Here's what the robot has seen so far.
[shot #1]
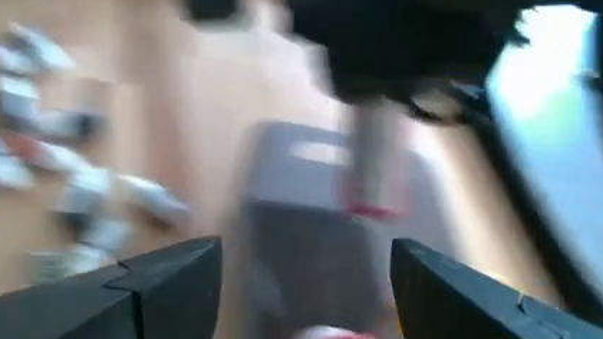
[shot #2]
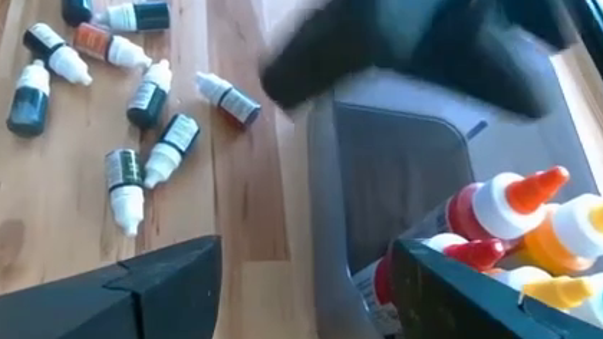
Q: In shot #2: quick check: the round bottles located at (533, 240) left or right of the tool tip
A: Right
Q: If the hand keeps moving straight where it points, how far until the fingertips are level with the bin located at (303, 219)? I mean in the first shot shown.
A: About 239 mm
